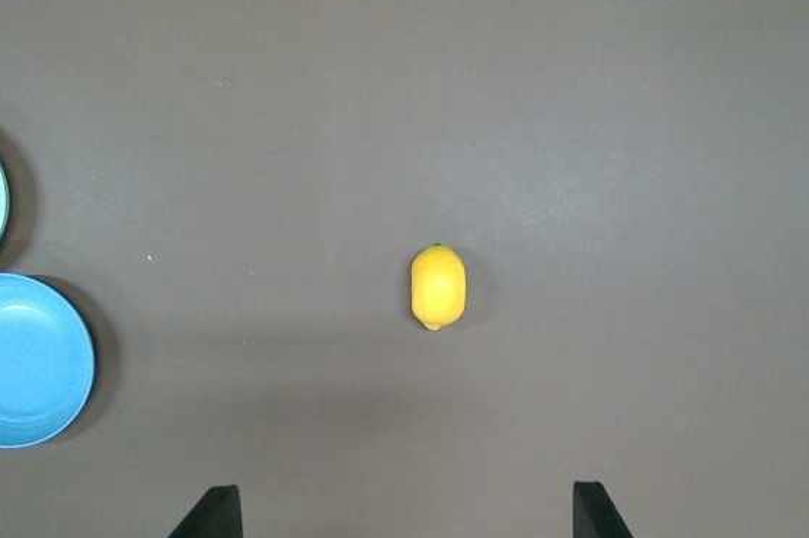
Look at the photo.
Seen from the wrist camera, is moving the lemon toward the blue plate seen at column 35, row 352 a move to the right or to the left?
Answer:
left
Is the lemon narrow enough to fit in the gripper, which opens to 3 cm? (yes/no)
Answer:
No
